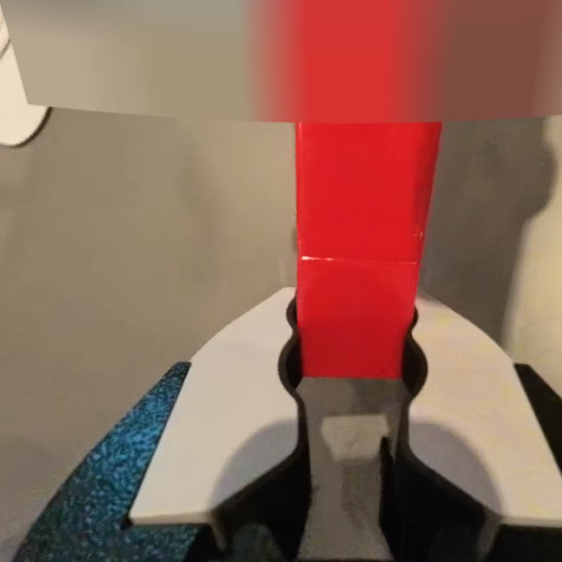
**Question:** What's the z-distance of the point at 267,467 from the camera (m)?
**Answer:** 0.068 m

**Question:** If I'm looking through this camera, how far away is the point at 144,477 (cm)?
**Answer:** 7.0 cm

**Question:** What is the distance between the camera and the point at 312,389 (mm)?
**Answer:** 187 mm

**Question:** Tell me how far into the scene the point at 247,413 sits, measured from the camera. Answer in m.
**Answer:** 0.080 m

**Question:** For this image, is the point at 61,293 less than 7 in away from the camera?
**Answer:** no

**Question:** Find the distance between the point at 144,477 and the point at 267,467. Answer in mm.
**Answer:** 21 mm

